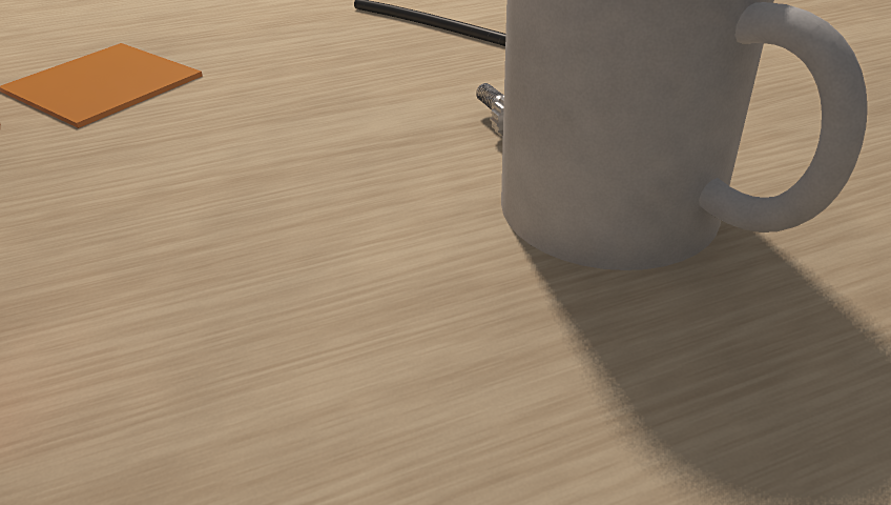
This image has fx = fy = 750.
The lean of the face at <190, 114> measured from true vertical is 90 degrees.
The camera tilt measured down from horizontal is 37 degrees.
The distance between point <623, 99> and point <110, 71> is 27 cm.
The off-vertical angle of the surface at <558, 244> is 0 degrees.
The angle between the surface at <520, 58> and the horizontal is 90 degrees.
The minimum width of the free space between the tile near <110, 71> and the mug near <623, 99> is 17 cm.
